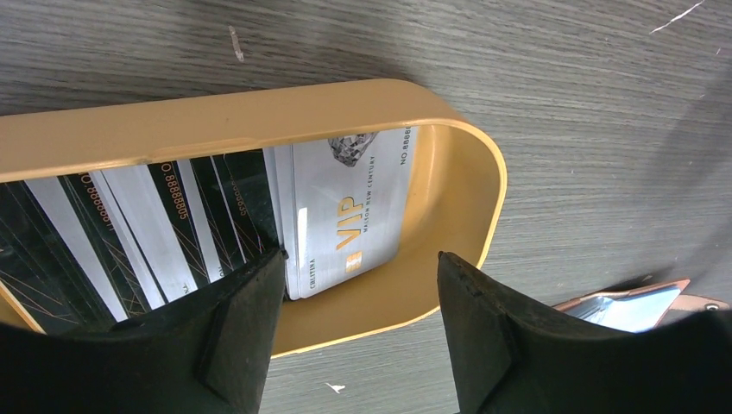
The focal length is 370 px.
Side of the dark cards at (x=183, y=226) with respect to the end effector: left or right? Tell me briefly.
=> Left for the dark cards at (x=183, y=226).
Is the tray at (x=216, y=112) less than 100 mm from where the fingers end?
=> yes
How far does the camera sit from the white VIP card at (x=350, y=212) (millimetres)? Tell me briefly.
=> Depth: 150 mm.
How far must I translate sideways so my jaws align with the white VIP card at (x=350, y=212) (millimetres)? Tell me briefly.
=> Best guess: 3 mm left.
